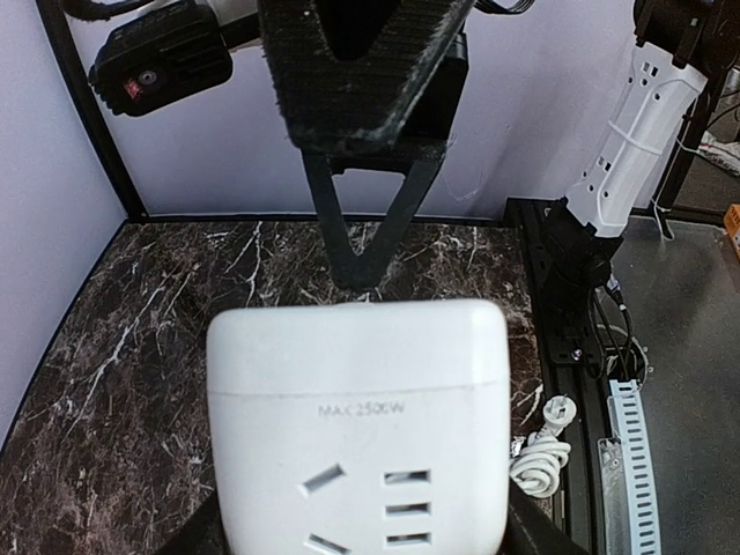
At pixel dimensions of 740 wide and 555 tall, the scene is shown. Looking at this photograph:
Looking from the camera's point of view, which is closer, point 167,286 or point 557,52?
point 557,52

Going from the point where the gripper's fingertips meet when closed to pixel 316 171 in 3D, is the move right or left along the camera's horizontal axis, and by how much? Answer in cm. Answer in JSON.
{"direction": "left", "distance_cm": 2.1}

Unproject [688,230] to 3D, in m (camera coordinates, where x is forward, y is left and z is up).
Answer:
(0.549, -0.599, 0.087)

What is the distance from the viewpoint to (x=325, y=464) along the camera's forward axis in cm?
6.2

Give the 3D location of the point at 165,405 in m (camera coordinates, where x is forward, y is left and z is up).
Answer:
(0.427, 0.236, -0.154)

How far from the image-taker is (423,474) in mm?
62

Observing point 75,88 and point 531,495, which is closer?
point 531,495

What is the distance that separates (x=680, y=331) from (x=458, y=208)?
0.41m

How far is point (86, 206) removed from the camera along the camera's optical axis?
598mm

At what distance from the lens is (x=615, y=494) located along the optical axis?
0.31 metres

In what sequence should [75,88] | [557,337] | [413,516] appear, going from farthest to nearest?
[75,88] > [557,337] > [413,516]

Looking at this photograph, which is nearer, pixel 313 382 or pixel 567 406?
pixel 313 382

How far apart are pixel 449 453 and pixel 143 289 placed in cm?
60.6

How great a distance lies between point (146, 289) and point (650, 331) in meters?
0.73

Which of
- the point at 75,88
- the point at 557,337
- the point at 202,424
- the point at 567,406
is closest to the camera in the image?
the point at 567,406

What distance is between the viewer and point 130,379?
45.1 centimetres

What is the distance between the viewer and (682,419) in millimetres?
347

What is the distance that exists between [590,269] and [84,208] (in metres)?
0.78

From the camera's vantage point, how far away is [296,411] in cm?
6.3

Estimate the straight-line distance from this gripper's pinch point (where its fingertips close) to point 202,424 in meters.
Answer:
0.38

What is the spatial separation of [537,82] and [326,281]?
411mm

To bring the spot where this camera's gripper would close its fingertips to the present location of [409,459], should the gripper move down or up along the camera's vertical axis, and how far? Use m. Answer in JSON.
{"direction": "up", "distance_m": 0.024}

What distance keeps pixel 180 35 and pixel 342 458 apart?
5.49 inches

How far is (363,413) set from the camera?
63mm

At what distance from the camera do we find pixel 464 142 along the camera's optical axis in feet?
1.86

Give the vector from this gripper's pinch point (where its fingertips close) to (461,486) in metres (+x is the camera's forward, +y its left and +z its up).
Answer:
(-0.031, -0.015, 0.018)

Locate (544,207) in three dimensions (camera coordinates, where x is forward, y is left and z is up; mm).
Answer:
(607, -306, 118)
